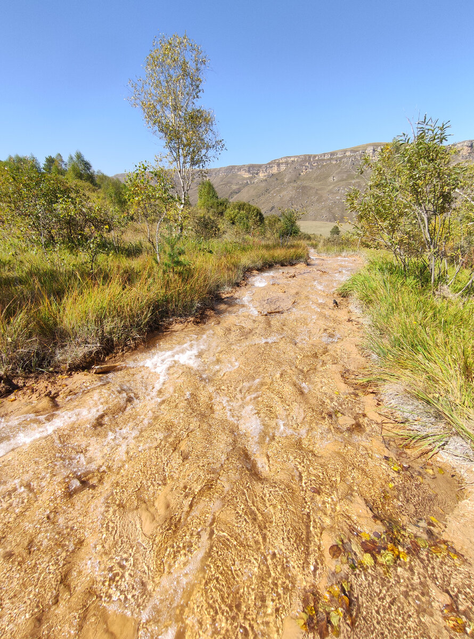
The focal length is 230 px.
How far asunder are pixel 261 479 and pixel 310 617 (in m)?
0.62

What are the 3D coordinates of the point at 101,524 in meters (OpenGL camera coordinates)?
(-0.74, -1.12, -1.28)

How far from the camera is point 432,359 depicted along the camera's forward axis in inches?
80.8

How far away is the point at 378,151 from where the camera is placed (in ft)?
13.6

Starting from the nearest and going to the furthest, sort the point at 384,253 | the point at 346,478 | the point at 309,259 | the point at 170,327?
the point at 346,478 → the point at 170,327 → the point at 384,253 → the point at 309,259

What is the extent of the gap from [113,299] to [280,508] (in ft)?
9.25

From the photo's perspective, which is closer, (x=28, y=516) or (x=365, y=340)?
(x=28, y=516)

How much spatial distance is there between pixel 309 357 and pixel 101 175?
55.5 m

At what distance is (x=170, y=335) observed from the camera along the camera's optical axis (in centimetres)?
335

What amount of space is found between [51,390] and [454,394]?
11.0 feet

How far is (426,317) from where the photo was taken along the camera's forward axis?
278 cm

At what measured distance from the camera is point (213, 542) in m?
1.22

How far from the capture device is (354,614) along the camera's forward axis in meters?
0.97

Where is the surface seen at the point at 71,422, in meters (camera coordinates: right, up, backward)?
(-1.32, -0.82, -1.86)

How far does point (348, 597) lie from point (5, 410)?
2.61m

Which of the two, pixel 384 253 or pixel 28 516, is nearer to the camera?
pixel 28 516

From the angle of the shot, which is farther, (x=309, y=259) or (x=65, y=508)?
(x=309, y=259)

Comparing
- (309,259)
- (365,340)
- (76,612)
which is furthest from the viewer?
(309,259)

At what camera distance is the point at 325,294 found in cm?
520

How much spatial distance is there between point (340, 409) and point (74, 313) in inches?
116

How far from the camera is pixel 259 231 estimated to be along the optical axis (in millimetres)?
11289

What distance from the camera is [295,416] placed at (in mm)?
2027

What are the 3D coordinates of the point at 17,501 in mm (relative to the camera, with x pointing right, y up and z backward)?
(-1265, -1053, -1349)
